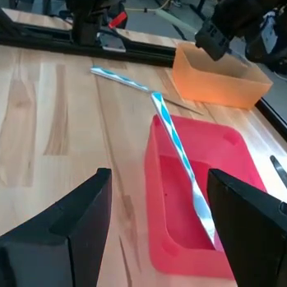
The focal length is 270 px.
does the gripper need to shift right to line up with the blue-handled utensil @ (181, 152)
(A) Yes (B) No
Answer: A
The blue-handled utensil @ (181, 152): how far in front of the fingers, along the direction the hand points?
(A) 36.1cm (B) 19.8cm
Answer: B
